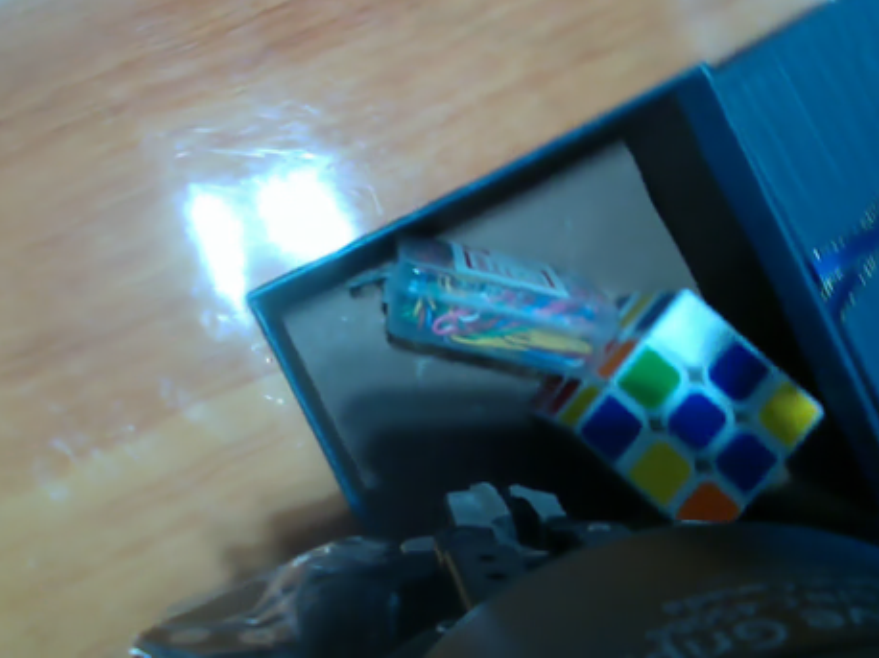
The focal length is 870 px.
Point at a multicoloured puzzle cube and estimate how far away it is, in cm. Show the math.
Pixel: (688, 409)
Endpoints: (609, 347), (765, 484)
Apparent size = √((765 - 609)² + (484 - 347)²) = 208 px
True size ≈ 6.0 cm
Depth = focal length × true size / apparent size = 870 × 6.0 / 208 = 25.1 cm
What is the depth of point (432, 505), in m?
0.314
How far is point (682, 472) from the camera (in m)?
0.258
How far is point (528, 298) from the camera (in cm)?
26.3
